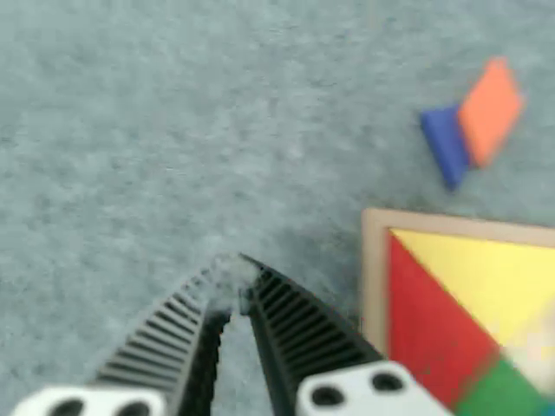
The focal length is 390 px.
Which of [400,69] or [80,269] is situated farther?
[400,69]

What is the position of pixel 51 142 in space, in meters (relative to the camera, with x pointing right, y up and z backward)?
(-0.107, 0.030, -0.195)

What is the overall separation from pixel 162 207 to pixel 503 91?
192mm

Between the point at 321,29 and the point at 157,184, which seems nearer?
the point at 157,184

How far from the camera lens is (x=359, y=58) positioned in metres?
0.228

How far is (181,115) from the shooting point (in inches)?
8.05

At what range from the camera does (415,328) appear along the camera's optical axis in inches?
6.62

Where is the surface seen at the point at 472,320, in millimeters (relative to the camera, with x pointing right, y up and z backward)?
(88, -50, -171)

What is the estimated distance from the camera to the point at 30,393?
159mm

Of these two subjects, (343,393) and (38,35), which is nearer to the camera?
(343,393)

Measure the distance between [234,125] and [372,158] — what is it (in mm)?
73

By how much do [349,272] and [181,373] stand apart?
0.116 meters

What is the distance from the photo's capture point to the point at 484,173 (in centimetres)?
20.8

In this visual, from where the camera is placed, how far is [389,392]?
0.246 feet

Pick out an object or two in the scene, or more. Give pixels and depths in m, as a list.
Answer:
- tray (375,260): 0.177 m

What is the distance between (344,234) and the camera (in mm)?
188

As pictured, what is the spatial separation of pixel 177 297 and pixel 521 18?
27.5cm

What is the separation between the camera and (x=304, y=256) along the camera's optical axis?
0.184 metres
